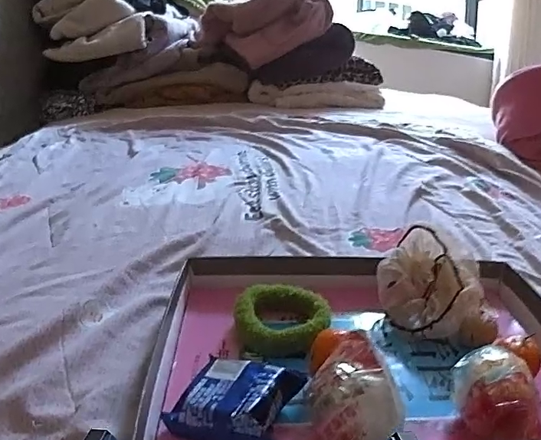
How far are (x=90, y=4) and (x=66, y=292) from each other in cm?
110.3

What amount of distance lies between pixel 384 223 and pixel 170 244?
250 millimetres

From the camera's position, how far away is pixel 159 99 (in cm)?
129.4

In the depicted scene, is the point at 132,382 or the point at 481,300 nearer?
the point at 132,382

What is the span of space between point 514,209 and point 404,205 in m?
0.17

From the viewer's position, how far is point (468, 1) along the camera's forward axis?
3247mm

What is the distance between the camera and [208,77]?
51.71 inches

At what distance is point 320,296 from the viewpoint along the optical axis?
401mm

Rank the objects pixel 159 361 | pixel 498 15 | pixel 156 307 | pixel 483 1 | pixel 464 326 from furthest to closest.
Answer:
pixel 483 1 > pixel 498 15 > pixel 156 307 > pixel 464 326 > pixel 159 361

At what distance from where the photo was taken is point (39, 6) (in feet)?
4.06

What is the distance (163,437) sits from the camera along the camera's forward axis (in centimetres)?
24.6

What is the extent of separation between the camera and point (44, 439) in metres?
0.24

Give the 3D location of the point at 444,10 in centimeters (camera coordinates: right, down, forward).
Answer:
(133.8, -169.4, 328.2)

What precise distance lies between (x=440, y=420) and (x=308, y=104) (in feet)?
3.61

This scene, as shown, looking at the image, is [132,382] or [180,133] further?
[180,133]

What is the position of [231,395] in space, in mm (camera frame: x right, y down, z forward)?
(-22, 98, 251)

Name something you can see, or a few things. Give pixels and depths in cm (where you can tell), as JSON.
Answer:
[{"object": "green fuzzy ring", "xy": [281, 320]}, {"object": "blue snack packet", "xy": [237, 407], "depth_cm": 24.1}, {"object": "black cord", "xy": [429, 292]}]

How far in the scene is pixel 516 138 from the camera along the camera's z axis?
34.88 inches
